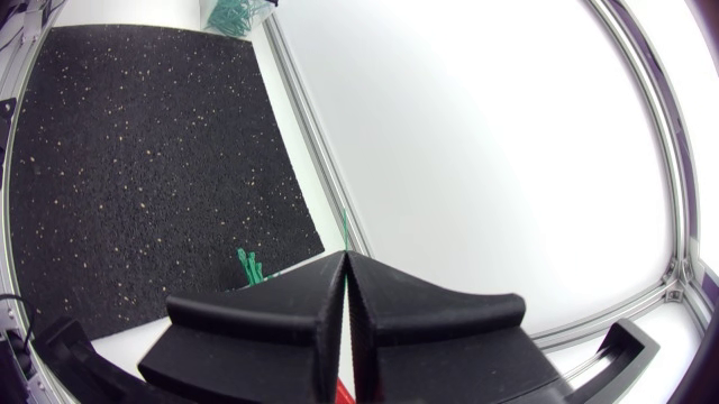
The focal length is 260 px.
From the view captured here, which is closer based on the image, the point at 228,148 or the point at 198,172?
the point at 198,172

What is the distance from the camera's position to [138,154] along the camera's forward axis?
30.3 centimetres

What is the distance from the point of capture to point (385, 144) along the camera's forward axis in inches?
22.13

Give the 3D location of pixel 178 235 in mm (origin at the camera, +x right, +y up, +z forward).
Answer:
(-259, -69, 320)

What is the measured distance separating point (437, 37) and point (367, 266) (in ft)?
1.740

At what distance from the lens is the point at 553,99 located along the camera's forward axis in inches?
13.10

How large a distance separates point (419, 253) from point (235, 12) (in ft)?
2.437

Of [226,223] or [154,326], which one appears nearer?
[154,326]

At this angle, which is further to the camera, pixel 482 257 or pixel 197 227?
pixel 482 257

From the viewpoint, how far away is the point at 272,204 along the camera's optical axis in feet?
1.567

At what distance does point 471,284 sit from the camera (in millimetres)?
479

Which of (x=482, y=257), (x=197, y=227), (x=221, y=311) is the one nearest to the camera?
(x=221, y=311)

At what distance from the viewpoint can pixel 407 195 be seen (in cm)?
55.0

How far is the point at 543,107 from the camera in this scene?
0.349 m

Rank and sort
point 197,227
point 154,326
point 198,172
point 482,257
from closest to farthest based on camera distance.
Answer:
point 154,326 < point 197,227 < point 198,172 < point 482,257

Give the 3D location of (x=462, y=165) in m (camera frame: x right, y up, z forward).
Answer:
(0.223, 0.047, 0.468)

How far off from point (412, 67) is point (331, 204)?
368 millimetres

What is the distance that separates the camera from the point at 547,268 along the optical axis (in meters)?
0.375

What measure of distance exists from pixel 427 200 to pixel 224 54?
59.2 cm

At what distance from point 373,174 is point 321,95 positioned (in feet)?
0.845

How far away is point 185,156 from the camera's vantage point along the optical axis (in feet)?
1.220

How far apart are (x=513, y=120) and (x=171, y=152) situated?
0.610m

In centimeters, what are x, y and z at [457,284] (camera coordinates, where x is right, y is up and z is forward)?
(23.9, -21.0, 49.9)
